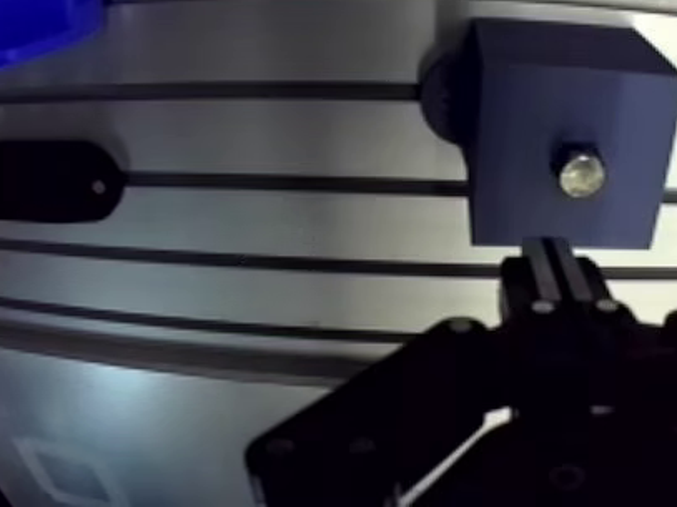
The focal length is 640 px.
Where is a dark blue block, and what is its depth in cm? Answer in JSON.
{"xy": [581, 88], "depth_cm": 21.9}
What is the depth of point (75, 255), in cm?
34.6
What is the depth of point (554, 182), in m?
0.235
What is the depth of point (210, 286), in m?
0.353
